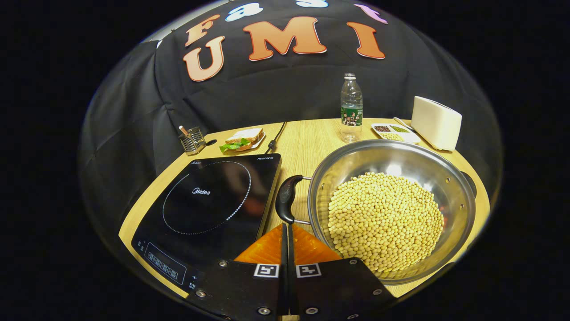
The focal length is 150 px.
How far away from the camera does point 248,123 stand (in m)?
0.737

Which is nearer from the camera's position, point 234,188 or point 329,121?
point 234,188

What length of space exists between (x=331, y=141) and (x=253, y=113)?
0.470 m

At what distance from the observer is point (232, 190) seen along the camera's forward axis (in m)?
0.221

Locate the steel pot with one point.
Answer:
(449, 178)

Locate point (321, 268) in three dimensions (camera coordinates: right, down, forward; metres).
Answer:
(0.021, 0.070, 0.061)

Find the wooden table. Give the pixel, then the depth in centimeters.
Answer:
[307, 138], 47.1 centimeters

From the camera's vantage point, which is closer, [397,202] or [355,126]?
[397,202]

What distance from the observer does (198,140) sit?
1.701ft

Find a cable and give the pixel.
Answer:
(272,145)

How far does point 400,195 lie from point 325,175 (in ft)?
0.518

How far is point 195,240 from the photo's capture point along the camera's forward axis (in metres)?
0.139

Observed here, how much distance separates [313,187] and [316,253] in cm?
9.6

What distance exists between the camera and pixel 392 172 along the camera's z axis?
0.237 meters

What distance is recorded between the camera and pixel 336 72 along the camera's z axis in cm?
51.1

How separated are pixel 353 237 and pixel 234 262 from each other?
15.6 centimetres

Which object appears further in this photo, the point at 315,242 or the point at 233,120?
the point at 233,120

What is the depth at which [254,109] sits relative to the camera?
0.679 meters

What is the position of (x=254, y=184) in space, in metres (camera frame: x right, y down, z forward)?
(-0.053, 0.038, 0.228)

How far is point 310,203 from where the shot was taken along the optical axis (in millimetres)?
151

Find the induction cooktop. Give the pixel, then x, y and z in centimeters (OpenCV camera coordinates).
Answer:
(209, 200), at (-12.8, 6.9, 20.4)
